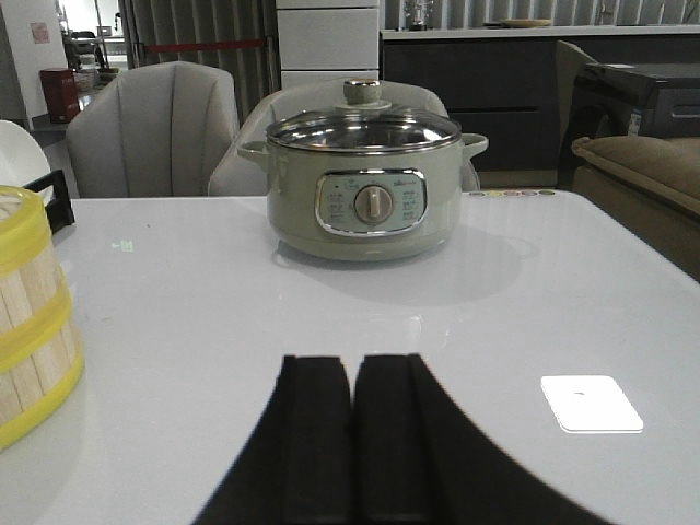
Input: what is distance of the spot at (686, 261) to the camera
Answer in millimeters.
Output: Approx. 1184mm
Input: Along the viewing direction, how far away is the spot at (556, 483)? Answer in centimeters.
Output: Approx. 33.1cm
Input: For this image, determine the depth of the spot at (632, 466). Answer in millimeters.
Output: Approx. 343mm
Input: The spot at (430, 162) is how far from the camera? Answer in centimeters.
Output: Approx. 58.1cm
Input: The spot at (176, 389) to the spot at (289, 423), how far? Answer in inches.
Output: Approx. 14.2in
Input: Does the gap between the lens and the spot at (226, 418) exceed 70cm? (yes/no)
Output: No
